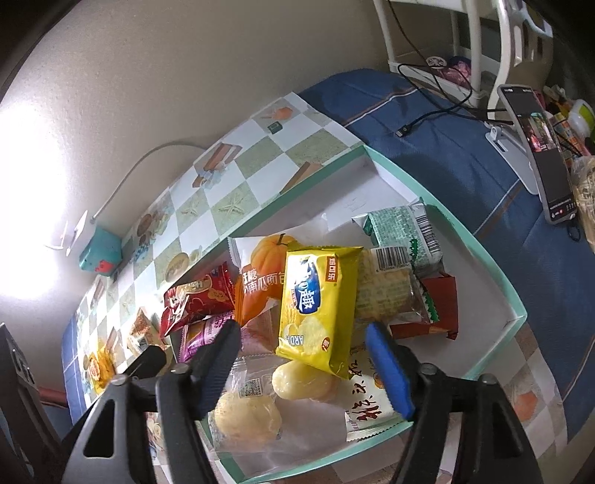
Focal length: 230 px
- line length the green packet seen at 402,231 to the teal-rimmed white box seen at 483,253: 75 mm.
- direct distance the yellow cracker pack seen at 320,298–the blue cloth seen at 446,130: 283 mm.
- farther of the blue cloth seen at 446,130 and the teal-rimmed white box seen at 483,253: The blue cloth.
